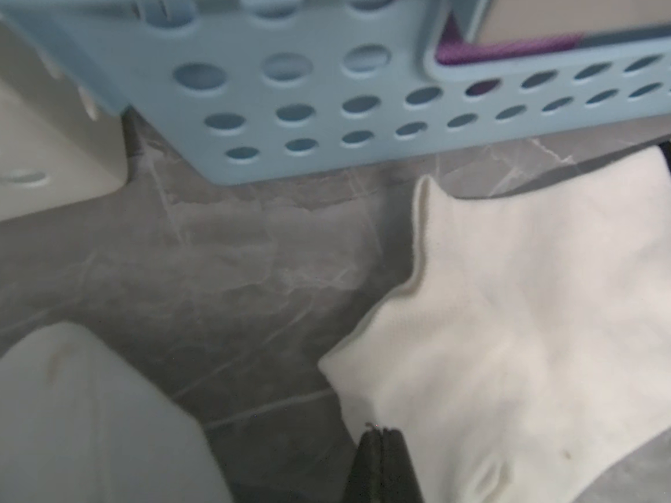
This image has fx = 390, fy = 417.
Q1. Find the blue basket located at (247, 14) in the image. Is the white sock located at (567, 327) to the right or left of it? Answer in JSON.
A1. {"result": "right"}

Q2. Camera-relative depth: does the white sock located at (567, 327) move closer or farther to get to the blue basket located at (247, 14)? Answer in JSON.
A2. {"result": "closer"}

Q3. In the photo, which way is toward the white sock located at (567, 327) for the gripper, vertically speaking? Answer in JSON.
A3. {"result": "up"}

